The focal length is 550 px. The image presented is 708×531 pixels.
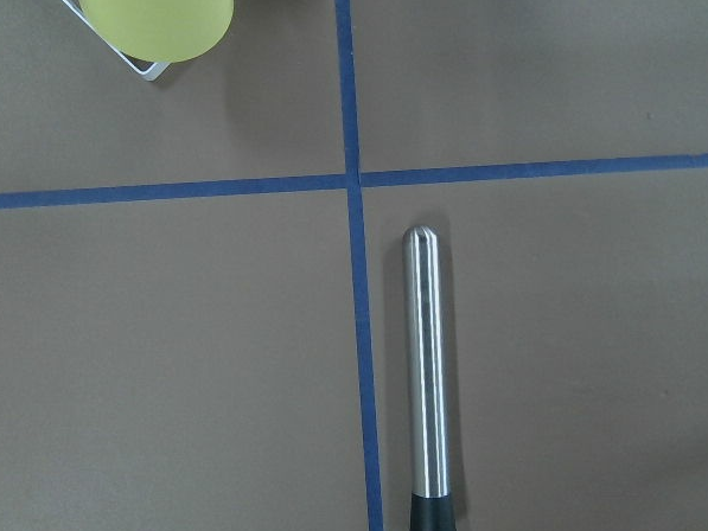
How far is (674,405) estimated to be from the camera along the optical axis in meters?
0.39

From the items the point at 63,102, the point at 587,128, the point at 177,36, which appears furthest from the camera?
the point at 587,128

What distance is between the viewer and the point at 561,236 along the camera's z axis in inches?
14.93

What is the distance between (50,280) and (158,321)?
7.5 cm

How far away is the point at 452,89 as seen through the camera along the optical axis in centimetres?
37.2

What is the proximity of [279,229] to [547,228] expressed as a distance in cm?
18.2

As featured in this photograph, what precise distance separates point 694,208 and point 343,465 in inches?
11.80

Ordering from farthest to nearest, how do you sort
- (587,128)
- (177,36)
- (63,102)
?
(587,128), (63,102), (177,36)

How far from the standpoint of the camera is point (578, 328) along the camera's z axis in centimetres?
38.1

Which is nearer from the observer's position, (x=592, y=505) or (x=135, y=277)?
(x=135, y=277)

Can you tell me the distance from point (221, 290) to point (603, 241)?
26.2 centimetres

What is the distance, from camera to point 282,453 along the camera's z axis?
369 mm

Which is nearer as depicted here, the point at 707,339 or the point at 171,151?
the point at 171,151

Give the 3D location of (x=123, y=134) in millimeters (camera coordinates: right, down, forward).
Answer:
(-150, -86, 359)

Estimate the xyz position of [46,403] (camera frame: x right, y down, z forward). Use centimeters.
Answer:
(-20.2, 9.1, 35.9)

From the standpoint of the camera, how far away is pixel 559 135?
0.38 metres

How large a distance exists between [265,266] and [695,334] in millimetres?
302

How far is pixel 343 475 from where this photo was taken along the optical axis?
372mm

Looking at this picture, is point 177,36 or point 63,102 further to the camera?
point 63,102

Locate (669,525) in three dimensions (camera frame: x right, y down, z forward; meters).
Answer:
(0.221, 0.183, 0.388)

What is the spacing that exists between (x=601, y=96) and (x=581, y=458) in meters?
0.25

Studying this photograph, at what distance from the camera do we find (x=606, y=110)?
379 mm

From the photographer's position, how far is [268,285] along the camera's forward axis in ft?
1.20
